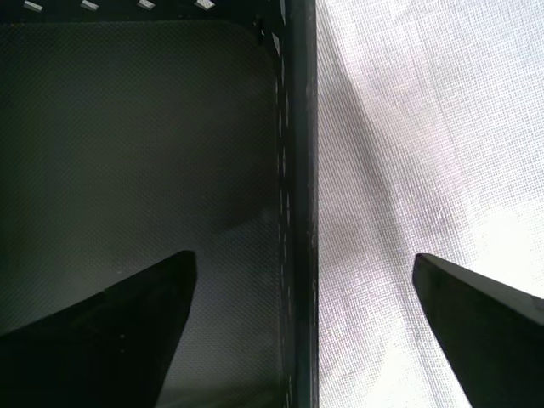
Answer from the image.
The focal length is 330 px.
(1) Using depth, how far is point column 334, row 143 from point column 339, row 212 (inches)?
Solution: about 1.0 in
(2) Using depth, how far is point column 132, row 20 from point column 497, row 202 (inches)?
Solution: about 5.9 in
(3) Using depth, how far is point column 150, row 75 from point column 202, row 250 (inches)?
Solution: about 2.6 in
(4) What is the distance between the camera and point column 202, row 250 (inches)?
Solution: about 4.9 in
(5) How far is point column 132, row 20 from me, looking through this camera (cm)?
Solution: about 11.5 cm
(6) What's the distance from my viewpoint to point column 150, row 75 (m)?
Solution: about 0.118 m
